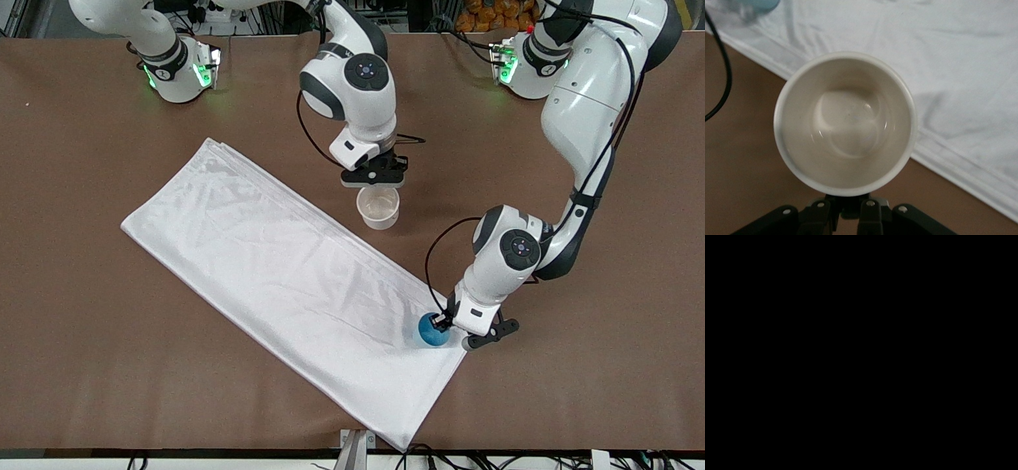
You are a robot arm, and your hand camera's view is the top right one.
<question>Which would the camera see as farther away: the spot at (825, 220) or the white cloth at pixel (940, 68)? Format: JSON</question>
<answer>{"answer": "white cloth at pixel (940, 68)"}</answer>
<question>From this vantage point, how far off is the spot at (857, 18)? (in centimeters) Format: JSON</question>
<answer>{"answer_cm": 31.9}</answer>
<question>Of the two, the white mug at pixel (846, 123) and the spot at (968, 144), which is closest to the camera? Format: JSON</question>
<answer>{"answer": "white mug at pixel (846, 123)"}</answer>
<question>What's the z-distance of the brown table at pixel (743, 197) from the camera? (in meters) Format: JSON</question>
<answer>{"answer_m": 0.343}</answer>
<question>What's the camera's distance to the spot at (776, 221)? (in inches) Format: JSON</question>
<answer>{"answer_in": 3.9}</answer>
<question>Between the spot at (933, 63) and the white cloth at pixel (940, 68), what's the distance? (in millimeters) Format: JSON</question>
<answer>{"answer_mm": 14}</answer>
